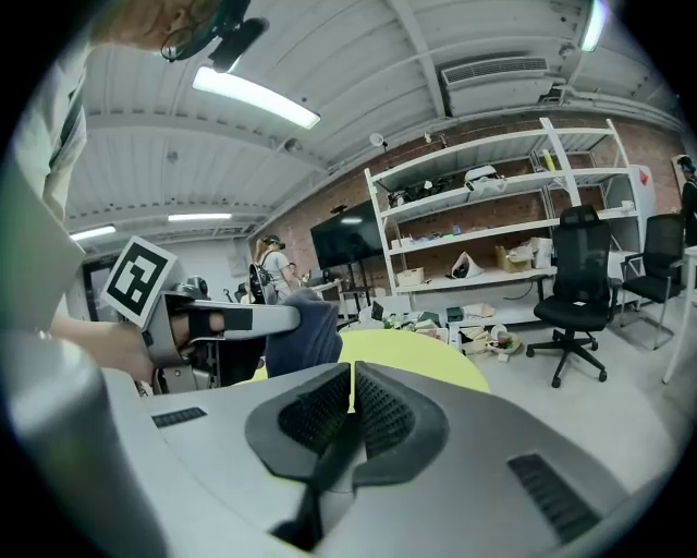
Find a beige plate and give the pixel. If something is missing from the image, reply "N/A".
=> N/A
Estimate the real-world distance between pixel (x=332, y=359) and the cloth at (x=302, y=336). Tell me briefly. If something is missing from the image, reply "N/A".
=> Around 0.05 m, point to point.
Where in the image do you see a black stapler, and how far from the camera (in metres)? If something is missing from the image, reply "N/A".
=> N/A
